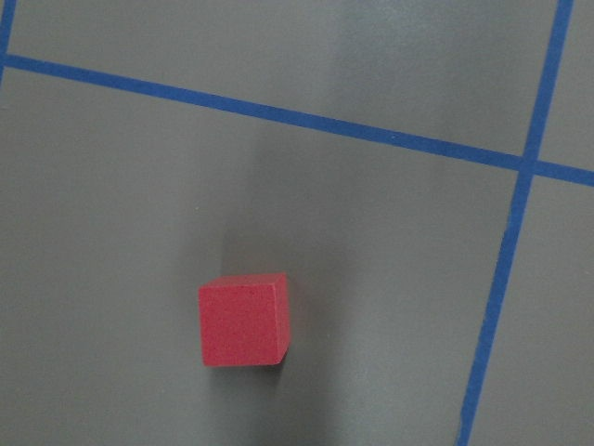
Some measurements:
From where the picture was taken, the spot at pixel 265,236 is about 31.9cm away.
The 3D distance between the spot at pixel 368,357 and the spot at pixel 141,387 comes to 17.7cm.
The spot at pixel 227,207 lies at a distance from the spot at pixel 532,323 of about 23.3cm.
